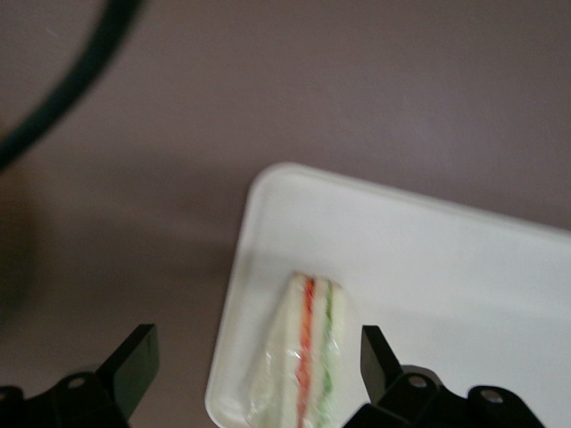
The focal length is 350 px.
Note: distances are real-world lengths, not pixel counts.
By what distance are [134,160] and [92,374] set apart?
0.228 meters

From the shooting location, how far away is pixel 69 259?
323 millimetres

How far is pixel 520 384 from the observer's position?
318 mm

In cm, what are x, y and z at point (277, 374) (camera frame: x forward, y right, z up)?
(32.7, -1.0, -14.7)

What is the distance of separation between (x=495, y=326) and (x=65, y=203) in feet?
1.326

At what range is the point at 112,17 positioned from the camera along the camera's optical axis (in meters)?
0.281

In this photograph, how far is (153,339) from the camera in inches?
5.71

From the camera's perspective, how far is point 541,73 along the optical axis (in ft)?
0.884

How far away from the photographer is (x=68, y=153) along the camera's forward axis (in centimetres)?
30.4

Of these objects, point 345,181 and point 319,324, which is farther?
point 319,324

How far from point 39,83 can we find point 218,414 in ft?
1.124

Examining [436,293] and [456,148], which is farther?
[436,293]

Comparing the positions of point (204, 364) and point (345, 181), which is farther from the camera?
point (204, 364)

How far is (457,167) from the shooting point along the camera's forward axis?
28.6 centimetres

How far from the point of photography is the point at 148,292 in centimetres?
32.4

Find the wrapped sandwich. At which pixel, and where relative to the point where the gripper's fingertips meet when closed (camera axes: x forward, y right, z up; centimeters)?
[304,356], offset (15.2, 2.7, -7.3)

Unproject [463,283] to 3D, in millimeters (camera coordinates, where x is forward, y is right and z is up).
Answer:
(303, 154, -57)

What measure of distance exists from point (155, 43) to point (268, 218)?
0.562ft
